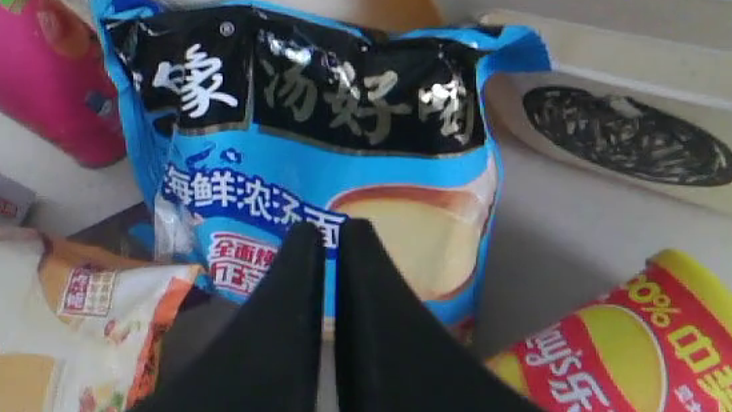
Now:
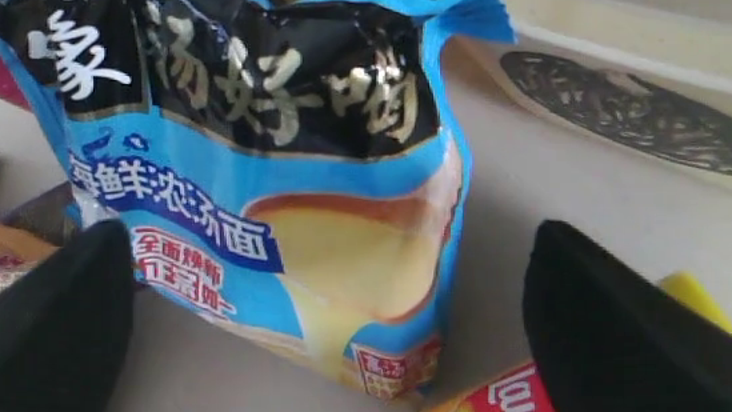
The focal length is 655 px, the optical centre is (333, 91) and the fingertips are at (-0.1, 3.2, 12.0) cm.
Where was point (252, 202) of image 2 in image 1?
[339, 195]
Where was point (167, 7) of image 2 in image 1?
[288, 42]
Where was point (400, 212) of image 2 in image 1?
[456, 202]
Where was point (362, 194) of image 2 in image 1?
[429, 185]
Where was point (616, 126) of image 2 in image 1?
[609, 150]
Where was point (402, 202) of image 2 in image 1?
[458, 193]
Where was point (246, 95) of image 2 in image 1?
[351, 105]
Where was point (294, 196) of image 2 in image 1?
[374, 189]
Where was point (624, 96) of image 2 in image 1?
[620, 119]
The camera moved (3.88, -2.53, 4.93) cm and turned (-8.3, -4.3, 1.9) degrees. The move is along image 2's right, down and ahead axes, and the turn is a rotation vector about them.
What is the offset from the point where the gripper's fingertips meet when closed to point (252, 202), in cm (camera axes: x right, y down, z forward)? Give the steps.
Same point in image 1: (339, 195)
Lens distortion: small
Without the rotation = (339, 195) rotated by (8.3, 4.3, -1.9) degrees = (390, 98)
Shift in x = 390 - 252 = 138 px
Pixels from centre = 390 - 333 = 57 px
Depth = (focal length * move right - pixels from centre * move ahead) / shift = (655 * 3.88 - 57 * 4.93) / 138 = (2541.4 - 281.01) / 138 = 2260.39 / 138 = 16.4 cm
Right of the camera = (x - centre x) * depth / focal length = (252 - 333) * 16.4 / 655 = -2.0 cm
Down from the camera = (y - centre y) * depth / focal length = (202 - 91) * 16.4 / 655 = 2.8 cm
Offset = (right, down, depth) - fingertips = (-2.0, 2.8, 16.4) - (-0.1, 3.2, 12.0) = (-1.9, -0.4, 4.4) cm
If I closed now, would that point be between the fingertips? no
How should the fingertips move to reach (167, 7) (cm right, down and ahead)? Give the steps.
Same point in image 1: (288, 42)
Lens distortion: small
Without the rotation = (288, 42) rotated by (8.3, 4.3, -1.9) degrees = (334, -54)
Shift in x = 334 - 167 = 167 px
Pixels from centre = 334 - 333 = 1 px
Depth = (focal length * move right - pixels from centre * move ahead) / shift = (655 * 3.88 - 1 * 4.93) / 167 = (2541.4 - 4.93) / 167 = 2536.47 / 167 = 15.2 cm
Right of the camera = (x - centre x) * depth / focal length = (167 - 333) * 15.2 / 655 = -3.9 cm
Down from the camera = (y - centre y) * depth / focal length = (7 - 91) * 15.2 / 655 = -1.9 cm
Offset = (right, down, depth) - fingertips = (-3.9, -1.9, 15.2) - (-0.1, 3.2, 12.0) = (-3.8, -5.1, 3.2) cm
If I closed now, would that point be between the fingertips? no
